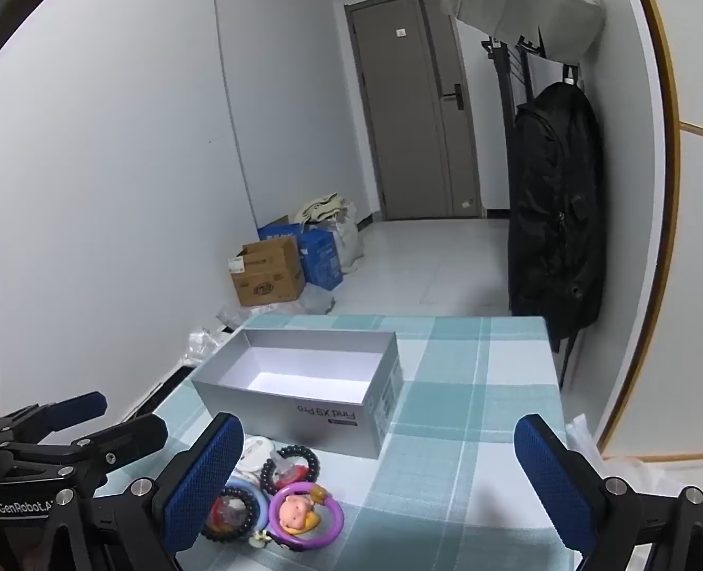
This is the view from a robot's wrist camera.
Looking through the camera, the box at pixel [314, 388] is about 0.3 m away.
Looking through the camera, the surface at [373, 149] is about 2.5 m away.
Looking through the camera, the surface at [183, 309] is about 1.1 m away.
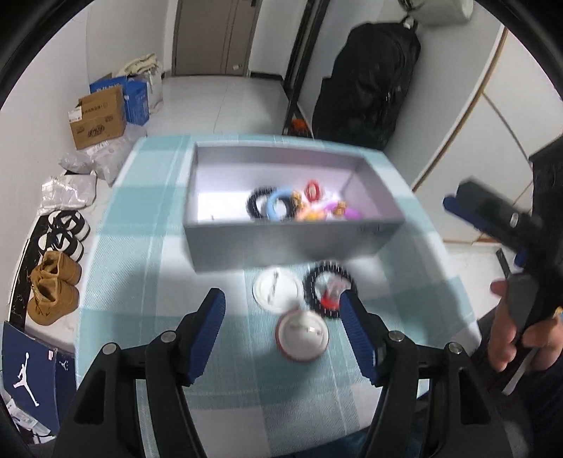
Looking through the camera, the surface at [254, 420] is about 0.1 m away.
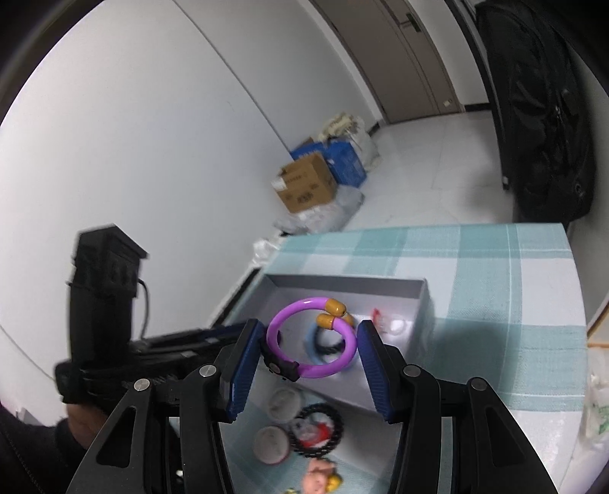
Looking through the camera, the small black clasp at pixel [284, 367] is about 0.1 m away.
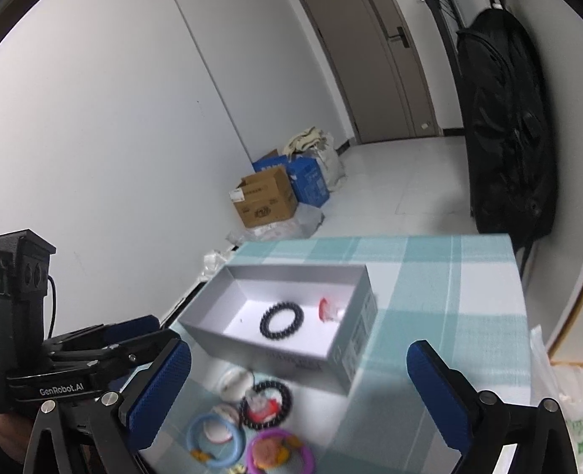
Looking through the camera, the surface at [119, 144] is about 0.8 m away.
